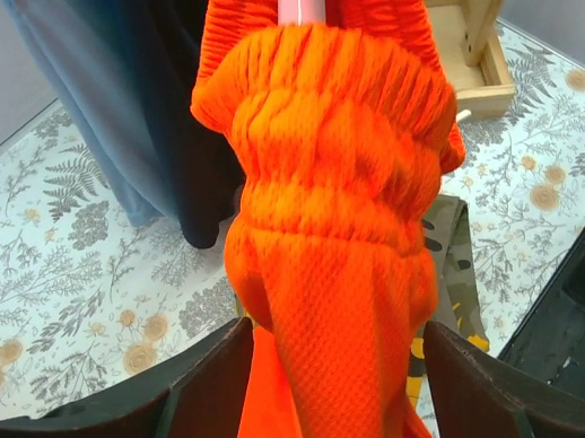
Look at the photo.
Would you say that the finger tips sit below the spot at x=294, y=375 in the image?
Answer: No
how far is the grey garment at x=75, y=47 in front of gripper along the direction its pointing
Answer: ~267mm
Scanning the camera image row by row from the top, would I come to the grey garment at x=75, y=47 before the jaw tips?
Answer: Yes
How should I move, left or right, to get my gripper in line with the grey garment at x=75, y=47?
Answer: Left
